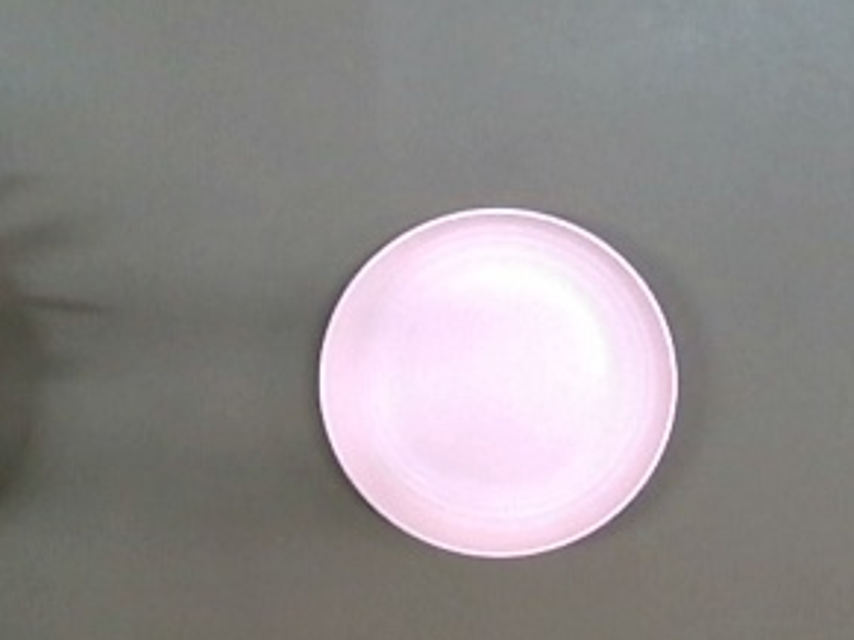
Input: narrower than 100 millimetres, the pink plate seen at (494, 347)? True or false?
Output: False
